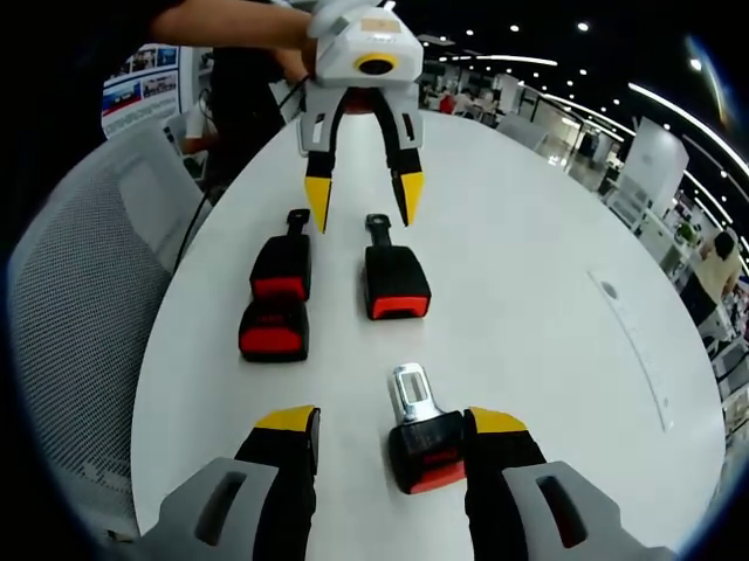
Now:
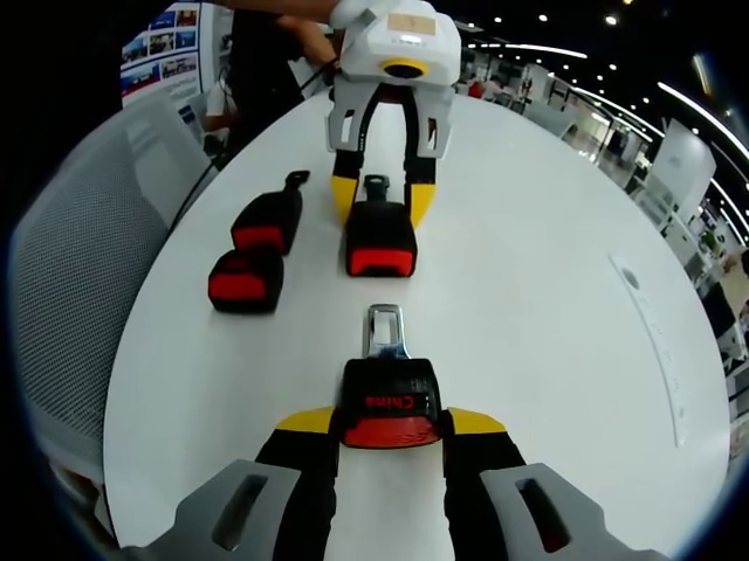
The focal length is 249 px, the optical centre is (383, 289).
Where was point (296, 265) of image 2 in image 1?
[316, 310]
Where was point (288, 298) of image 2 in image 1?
[316, 345]
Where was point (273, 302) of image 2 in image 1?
[305, 351]
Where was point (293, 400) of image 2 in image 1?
[339, 438]
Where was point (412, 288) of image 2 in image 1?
[425, 325]
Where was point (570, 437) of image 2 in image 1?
[568, 436]
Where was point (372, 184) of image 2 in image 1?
[376, 225]
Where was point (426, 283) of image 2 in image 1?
[437, 321]
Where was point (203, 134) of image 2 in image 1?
[181, 158]
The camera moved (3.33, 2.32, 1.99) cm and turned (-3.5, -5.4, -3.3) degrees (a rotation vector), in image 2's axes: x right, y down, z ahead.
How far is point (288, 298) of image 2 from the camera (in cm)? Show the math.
Same point in image 1: (316, 345)
Lens distortion: small
Without the rotation = (316, 345) rotated by (3.5, 5.4, 3.3) degrees = (339, 325)
Parallax in x = 339 - 288 = 51 px
Pixels from centre = 339 - 383 = -44 px
Depth = (focal length * move right - pixels from centre * move ahead) / parallax = (249 * 3.33 - (-44) * 1.99) / 51 = (829.17 - (-87.56)) / 51 = 916.73 / 51 = 18.0 cm
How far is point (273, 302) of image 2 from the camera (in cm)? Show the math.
Same point in image 1: (305, 351)
Lens distortion: too large to triangulate
Estimated depth ≈ 15.7 cm
